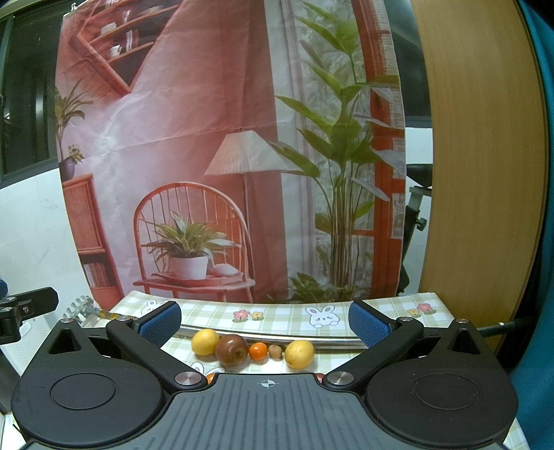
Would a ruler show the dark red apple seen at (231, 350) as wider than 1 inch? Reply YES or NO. YES
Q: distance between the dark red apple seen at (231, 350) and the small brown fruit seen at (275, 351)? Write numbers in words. three inches
